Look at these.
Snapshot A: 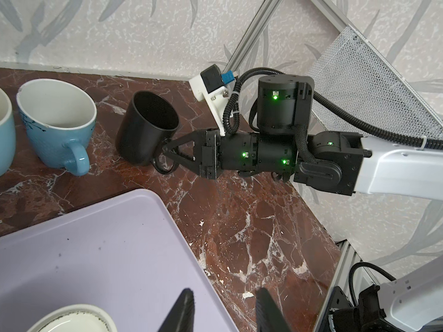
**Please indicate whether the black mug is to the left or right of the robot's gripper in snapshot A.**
left

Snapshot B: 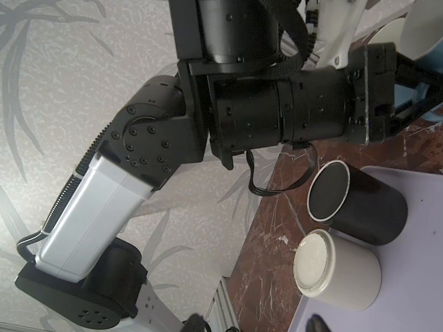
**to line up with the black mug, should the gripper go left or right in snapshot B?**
right

